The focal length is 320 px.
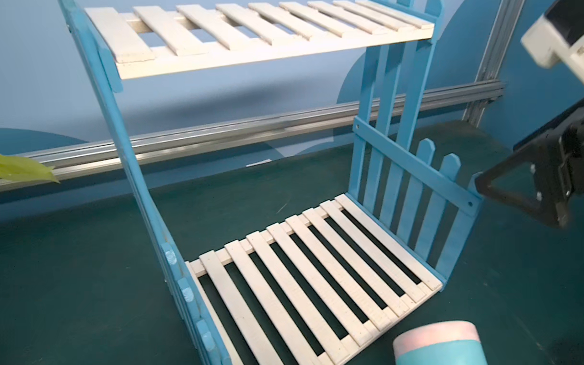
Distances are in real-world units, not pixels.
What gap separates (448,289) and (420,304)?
0.159 ft

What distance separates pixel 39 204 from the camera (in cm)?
50.9

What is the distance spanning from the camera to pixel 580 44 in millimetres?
191

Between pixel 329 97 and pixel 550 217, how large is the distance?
0.466m

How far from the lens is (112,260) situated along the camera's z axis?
1.436 feet

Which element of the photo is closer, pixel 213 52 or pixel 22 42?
pixel 213 52

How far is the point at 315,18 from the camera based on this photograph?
10.71 inches

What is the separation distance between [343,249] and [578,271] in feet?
1.136

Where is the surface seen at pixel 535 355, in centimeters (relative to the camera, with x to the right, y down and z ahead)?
(27.7, 18.5, 31.0)

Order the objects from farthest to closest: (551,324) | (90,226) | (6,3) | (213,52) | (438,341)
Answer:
(90,226), (6,3), (551,324), (438,341), (213,52)

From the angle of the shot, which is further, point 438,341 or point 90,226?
point 90,226

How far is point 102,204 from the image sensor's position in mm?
518

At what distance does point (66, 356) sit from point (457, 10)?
78.1 cm

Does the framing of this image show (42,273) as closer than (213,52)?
No

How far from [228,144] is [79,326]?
0.288 m

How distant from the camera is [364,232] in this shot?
1.470 ft

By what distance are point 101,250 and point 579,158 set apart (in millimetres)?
512

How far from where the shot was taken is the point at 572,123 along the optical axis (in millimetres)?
195

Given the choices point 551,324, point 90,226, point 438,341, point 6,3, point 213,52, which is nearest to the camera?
point 213,52

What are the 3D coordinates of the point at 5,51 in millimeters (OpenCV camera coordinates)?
(-315, -136, 442)

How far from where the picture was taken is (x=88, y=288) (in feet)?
1.341

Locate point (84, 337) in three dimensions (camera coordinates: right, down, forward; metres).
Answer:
(-0.209, 0.152, 0.363)

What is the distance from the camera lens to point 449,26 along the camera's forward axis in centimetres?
62.6
